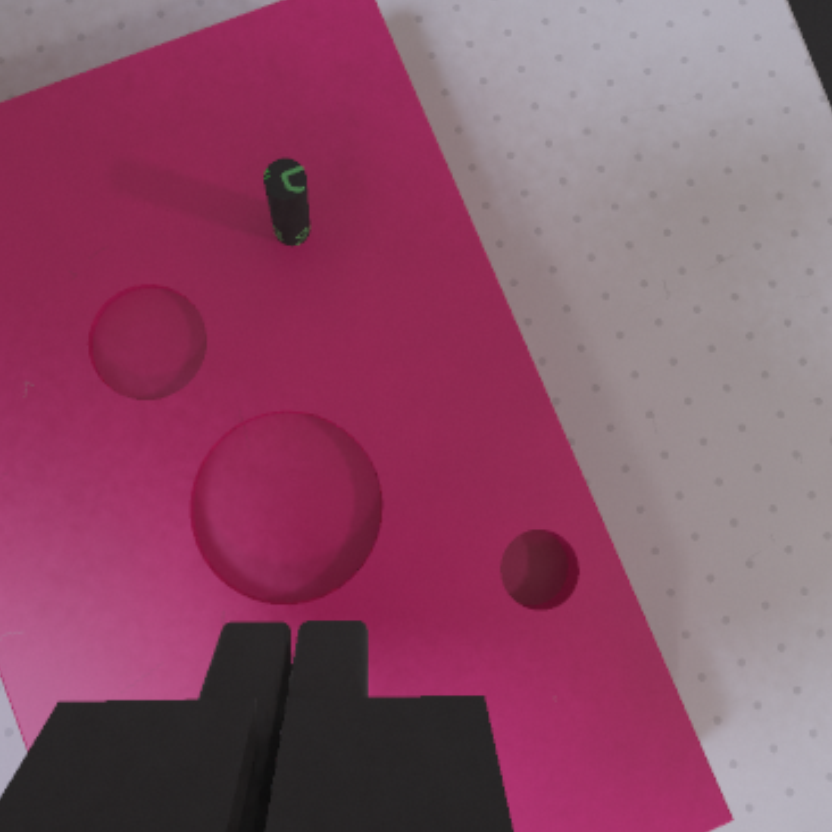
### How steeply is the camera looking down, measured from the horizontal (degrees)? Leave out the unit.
83

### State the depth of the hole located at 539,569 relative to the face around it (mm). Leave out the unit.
9

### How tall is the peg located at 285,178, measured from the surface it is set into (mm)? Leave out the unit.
31

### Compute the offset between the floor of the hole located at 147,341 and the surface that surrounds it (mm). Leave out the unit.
4

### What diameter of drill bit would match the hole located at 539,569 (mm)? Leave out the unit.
15

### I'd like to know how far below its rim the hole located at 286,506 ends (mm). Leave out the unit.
6

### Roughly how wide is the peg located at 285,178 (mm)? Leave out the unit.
7

